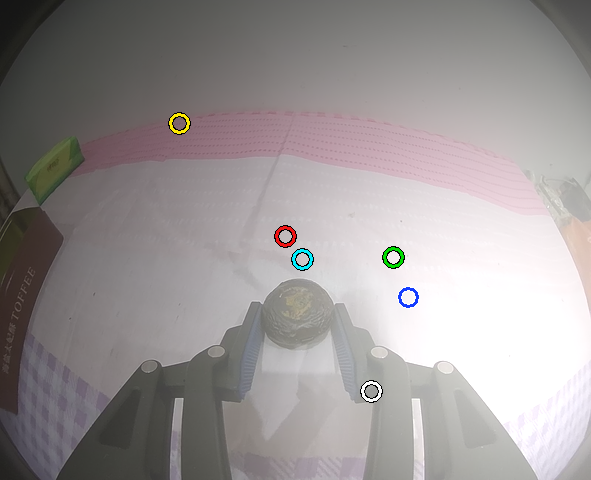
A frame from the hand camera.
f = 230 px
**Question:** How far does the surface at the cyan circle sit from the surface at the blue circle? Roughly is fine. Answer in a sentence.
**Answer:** Measured in 3D, the distance from the surface at the blue circle to the surface at the cyan circle is 3 in.

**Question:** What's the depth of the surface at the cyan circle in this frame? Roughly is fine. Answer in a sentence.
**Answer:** The surface at the cyan circle appears at a camera distance of 6 in.

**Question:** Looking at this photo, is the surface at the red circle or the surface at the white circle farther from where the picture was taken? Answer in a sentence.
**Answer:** Of the two, the surface at the red circle and the surface at the white circle, the farther is the surface at the red circle.

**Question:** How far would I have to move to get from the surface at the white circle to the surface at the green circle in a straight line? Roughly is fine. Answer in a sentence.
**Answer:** Measured point to point, the surface at the white circle and the surface at the green circle are 4 in apart.

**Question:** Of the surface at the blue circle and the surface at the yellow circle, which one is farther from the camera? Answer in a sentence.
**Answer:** Seen from the camera, of the surface at the yellow circle and the surface at the blue circle the further one is the surface at the yellow circle.

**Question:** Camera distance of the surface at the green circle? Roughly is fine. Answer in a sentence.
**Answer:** Judging by eye, the surface at the green circle is 6 in from the camera.

